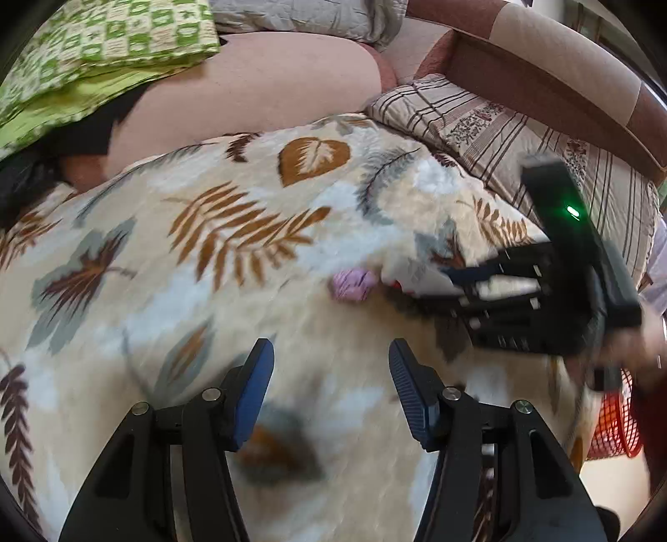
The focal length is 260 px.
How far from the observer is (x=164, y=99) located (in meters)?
0.266

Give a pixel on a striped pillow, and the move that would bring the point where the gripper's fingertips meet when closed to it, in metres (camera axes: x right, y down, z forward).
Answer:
(512,138), offset (0.410, -0.351, 0.279)

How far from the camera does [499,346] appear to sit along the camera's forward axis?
0.128 m

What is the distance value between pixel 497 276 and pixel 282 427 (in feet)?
0.670

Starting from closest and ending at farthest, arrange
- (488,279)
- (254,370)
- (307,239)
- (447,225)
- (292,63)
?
(254,370) < (488,279) < (307,239) < (447,225) < (292,63)

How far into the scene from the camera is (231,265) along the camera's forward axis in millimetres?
202

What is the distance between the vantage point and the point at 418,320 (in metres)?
0.207

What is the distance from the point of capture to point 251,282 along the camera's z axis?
19.7 cm

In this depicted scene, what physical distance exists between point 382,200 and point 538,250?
0.190m

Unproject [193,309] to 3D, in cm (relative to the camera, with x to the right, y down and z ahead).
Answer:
(-10.3, 2.4, 17.0)

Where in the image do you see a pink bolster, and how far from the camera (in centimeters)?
(259, 87), 35.3 centimeters

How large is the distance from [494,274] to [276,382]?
19.3cm

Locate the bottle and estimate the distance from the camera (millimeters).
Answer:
(417, 274), 204 millimeters

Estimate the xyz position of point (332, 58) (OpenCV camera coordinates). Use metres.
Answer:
(0.001, -0.479, 0.411)

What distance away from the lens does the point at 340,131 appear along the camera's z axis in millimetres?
432

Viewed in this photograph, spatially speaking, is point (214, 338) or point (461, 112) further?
point (461, 112)

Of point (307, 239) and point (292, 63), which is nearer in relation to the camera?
point (307, 239)

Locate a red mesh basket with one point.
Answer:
[610, 429]

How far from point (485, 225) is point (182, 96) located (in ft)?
1.661

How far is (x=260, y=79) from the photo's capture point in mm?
346

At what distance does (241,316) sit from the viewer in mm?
177
